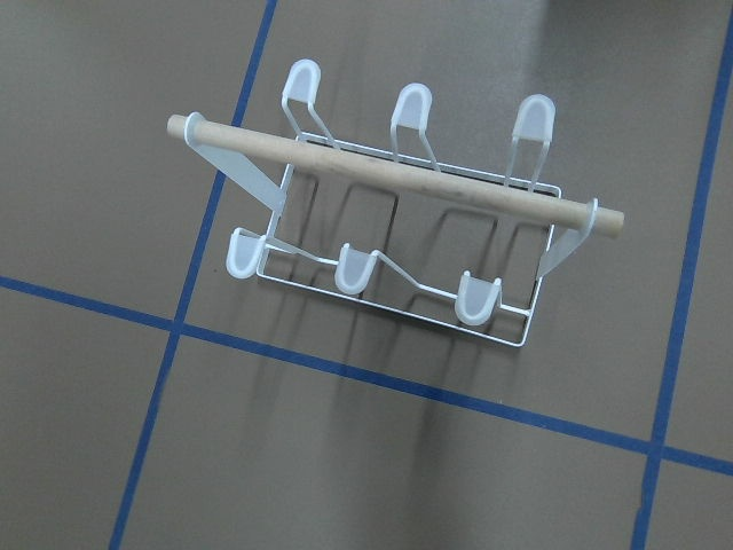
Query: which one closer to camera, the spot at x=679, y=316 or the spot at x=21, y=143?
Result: spot at x=679, y=316
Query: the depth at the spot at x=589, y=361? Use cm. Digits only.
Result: 41.0
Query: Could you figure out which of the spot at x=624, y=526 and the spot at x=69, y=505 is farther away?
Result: spot at x=69, y=505
